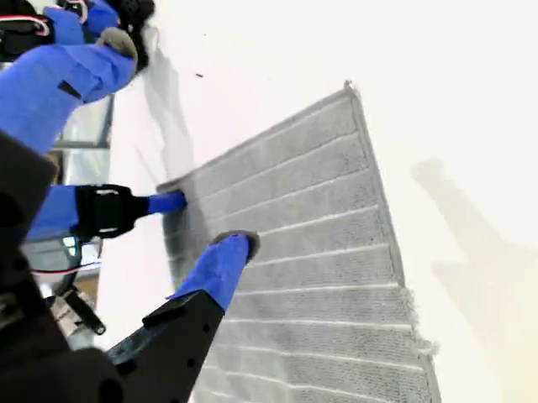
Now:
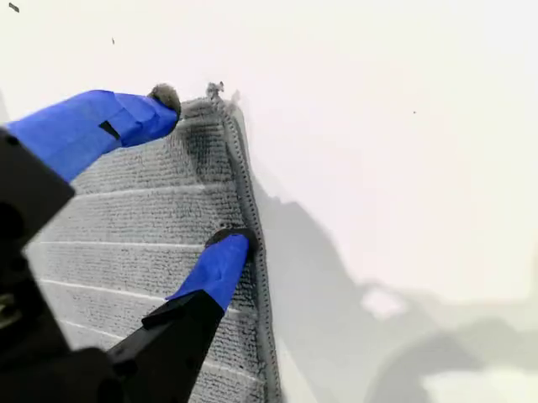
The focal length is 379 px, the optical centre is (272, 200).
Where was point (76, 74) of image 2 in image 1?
[241, 108]
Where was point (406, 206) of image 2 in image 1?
[480, 126]
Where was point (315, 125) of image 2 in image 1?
[414, 94]
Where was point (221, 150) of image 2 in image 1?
[353, 125]
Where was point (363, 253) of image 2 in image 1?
[457, 162]
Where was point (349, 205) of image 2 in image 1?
[443, 135]
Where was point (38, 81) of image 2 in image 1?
[209, 120]
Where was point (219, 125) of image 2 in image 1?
[350, 110]
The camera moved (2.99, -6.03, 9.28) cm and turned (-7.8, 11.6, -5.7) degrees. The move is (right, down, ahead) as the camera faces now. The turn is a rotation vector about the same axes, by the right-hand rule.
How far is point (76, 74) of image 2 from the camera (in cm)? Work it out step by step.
In image 1: (241, 108)
Lens distortion: small
With the camera's turn undone = (241, 108) rotated by (7.8, -11.6, 5.7) degrees = (171, 40)
Parallax in x = 171 − 76 = 95 px
Pixels from centre = 171 − 272 = -101 px
Depth = (focal length × move right − pixels from centre × move ahead) ÷ parallax = (379 × 2.99 − (-101) × 9.28) ÷ 95 = (1133.21 − (-937.28)) ÷ 95 = 2070.49 ÷ 95 = 21.8 cm
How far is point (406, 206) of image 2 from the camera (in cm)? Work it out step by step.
In image 1: (480, 126)
Lens distortion: small
With the camera's turn undone = (480, 126) rotated by (7.8, -11.6, 5.7) degrees = (402, 96)
Parallax in y = 96 − 206 = -110 px
Pixels from centre = 96 − 200 = -104 px
Depth = (focal length × move down − pixels from centre × move ahead) ÷ parallax = (379 × (-6.03) − (-104) × 9.28) ÷ (-110) = (-2285.37 − (-965.12)) ÷ (-110) = -1320.25 ÷ (-110) = 12.0 cm
